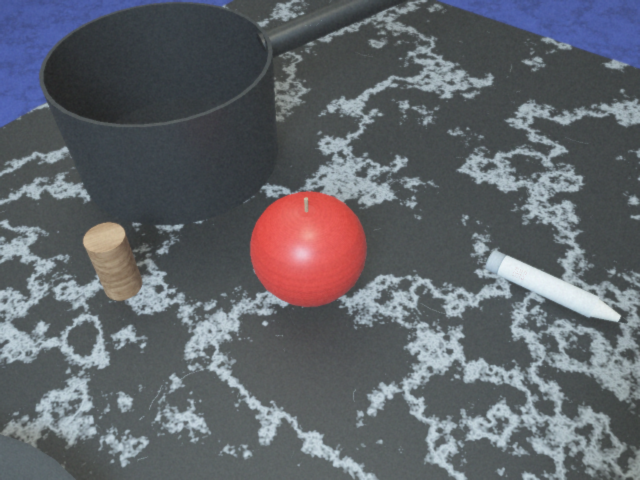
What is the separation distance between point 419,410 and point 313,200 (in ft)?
0.47

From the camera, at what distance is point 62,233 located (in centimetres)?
47.5

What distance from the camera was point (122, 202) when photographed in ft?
1.53

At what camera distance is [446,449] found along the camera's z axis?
1.164ft

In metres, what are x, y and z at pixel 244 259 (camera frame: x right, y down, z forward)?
(-0.055, 0.014, 0.454)

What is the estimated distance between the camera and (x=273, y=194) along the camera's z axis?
0.50 metres

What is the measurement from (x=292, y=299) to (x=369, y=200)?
13.3 centimetres

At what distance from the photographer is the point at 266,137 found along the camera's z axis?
0.48 metres

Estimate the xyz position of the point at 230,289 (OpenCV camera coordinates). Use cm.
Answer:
(-6.2, 3.4, 43.6)

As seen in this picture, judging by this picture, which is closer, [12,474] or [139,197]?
[12,474]

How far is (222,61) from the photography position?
1.803 ft

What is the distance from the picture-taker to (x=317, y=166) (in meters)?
0.52

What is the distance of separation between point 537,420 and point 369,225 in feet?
0.60

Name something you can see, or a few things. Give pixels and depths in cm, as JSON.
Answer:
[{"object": "marker", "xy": [551, 287], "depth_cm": 41.4}, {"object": "pot", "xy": [171, 84], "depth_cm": 57.3}]

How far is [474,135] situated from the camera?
54.5 centimetres

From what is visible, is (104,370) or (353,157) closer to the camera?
(104,370)

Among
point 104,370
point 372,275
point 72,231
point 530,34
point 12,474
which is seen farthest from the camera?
point 530,34

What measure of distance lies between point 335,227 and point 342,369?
0.292 feet
